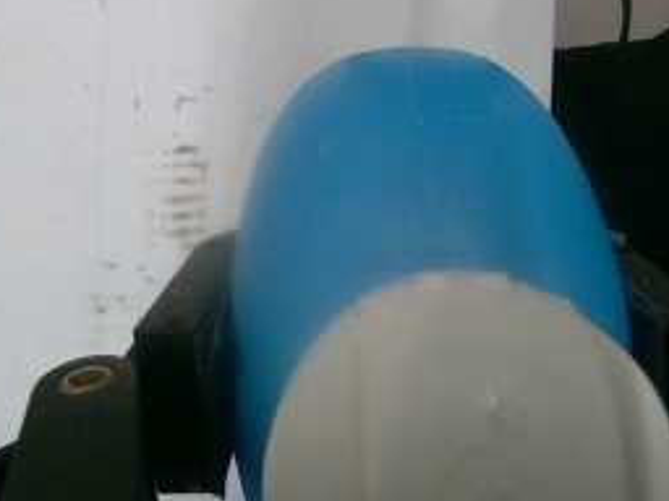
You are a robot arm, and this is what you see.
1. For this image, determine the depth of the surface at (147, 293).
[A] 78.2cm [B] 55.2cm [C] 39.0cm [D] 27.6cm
C
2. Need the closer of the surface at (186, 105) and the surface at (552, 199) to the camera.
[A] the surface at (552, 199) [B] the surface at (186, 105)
A
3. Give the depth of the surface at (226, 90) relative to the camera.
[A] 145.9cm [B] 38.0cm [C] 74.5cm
B
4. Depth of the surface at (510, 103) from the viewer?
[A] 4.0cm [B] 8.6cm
B
